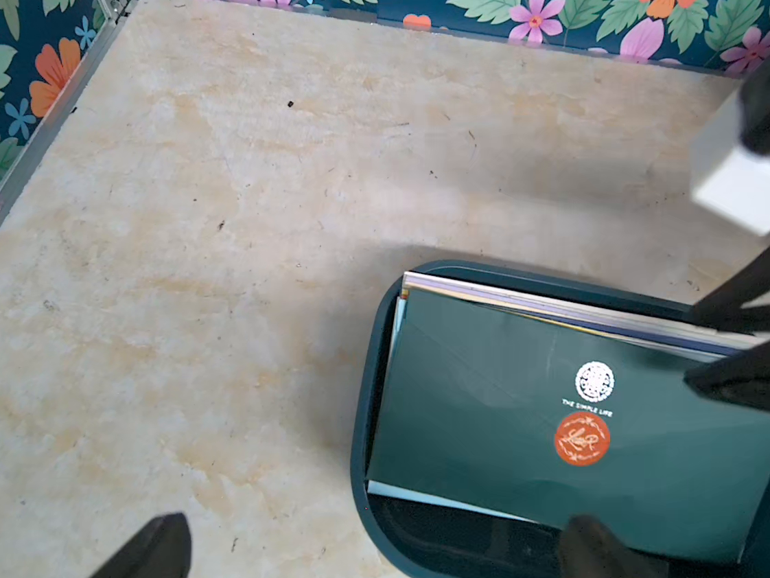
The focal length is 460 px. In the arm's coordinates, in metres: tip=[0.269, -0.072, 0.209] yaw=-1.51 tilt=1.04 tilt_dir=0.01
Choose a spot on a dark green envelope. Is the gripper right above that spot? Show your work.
Dark green envelope: pixel (482, 367)
Going straight down, the gripper lands at: (353, 570)
Offset right in the picture ≈ 0.061 m
Offset up in the picture ≈ 0.081 m
Picture right, in the arm's axes = (cos(yaw), sin(yaw)) = (cos(-1.51), sin(-1.51)) = (0.061, -0.998)
Picture up, in the arm's axes = (-sin(yaw), cos(yaw)) = (0.998, 0.061)
Move = offset right × picture right + offset up × picture up = 0.061 × (0.061, -0.998) + 0.081 × (0.998, 0.061) = (0.085, -0.056) m
New position = tip + move = (0.269, -0.072) + (0.085, -0.056) = (0.354, -0.128) m
Distance to move = √(0.085² + (-0.056)²) = 0.102 m
Lined up (within 0.02 m)? 0.102 ≥ 0.02, so no
